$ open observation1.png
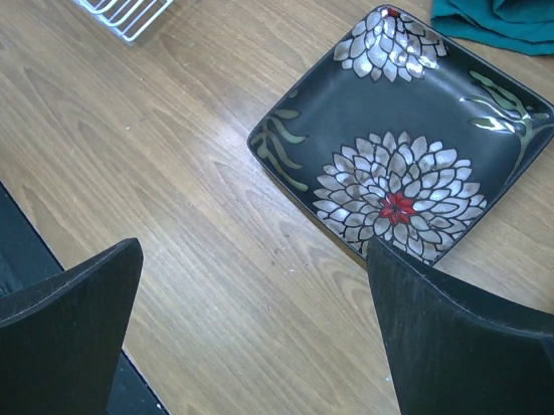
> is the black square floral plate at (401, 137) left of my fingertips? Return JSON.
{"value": false}
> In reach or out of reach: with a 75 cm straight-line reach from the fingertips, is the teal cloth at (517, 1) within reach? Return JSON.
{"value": true}
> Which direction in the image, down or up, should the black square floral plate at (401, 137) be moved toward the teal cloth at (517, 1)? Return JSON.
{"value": "up"}
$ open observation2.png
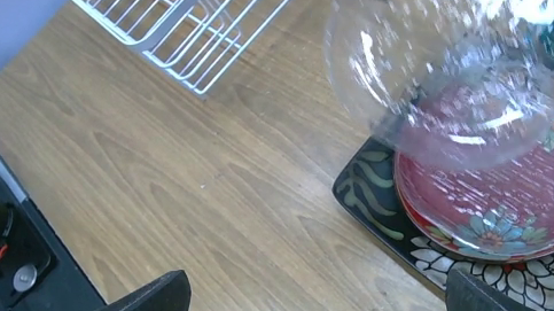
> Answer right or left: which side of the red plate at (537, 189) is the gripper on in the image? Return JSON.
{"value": "left"}
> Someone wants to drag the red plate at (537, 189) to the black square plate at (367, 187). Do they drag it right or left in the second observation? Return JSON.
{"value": "left"}
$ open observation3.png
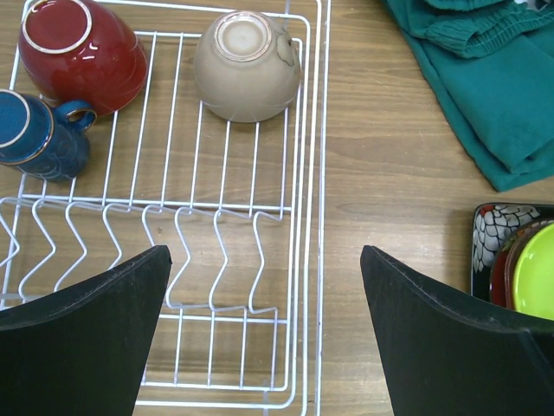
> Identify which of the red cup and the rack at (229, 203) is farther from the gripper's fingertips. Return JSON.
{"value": "red cup"}
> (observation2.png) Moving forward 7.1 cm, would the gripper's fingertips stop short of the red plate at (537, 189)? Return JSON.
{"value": true}
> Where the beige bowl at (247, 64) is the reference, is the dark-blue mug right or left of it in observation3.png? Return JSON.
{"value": "left"}
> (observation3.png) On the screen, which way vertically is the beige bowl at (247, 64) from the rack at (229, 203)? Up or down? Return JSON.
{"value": "up"}
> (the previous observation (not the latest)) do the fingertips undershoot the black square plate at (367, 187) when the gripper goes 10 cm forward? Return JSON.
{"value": true}
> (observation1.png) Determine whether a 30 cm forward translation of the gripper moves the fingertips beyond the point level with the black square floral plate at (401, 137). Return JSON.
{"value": true}
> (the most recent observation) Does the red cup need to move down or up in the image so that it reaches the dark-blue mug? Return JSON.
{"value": "down"}
